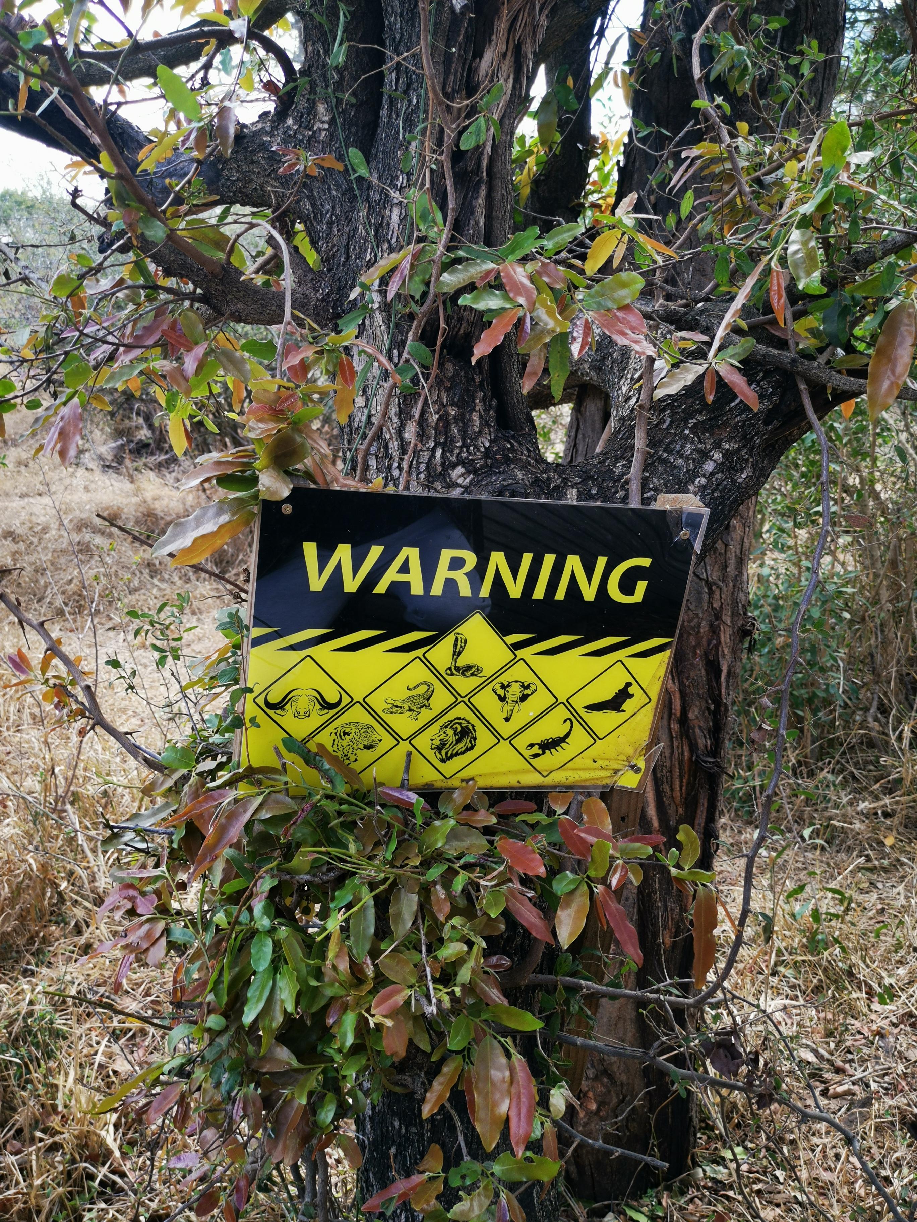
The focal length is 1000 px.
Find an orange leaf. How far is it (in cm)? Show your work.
Location: (490, 1091)
Endpoints: (488, 1151), (492, 1035)
Size in pixels = sqrt((492 - 488)^2 + (1151 - 1035)^2) = 116 px
Actual size: about 10.5 cm
Distance = focal length * actual size / size in pixels = 1000 * 10.5 / 116 = 90.5 cm
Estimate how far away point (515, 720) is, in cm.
102.1
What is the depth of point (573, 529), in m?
0.993
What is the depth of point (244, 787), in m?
0.961
